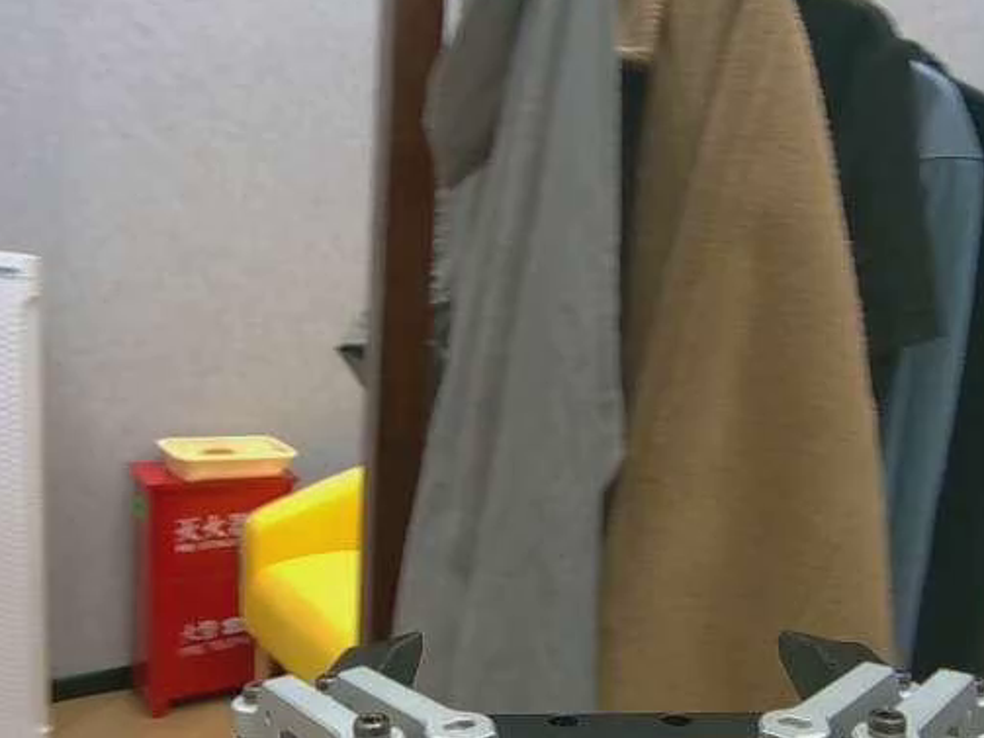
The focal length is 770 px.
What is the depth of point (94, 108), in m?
1.685
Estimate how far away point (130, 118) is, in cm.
173.0
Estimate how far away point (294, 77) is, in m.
1.922
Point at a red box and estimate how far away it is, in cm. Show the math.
Pixel: (216, 558)
Opposite edges: (213, 482), (213, 693)
Size in pixels = 693 - 482 = 211 px
Real size ~ 52.8 cm
Depth = focal length * real size / size in pixels = 770 * 52.8 / 211 = 192.7 cm
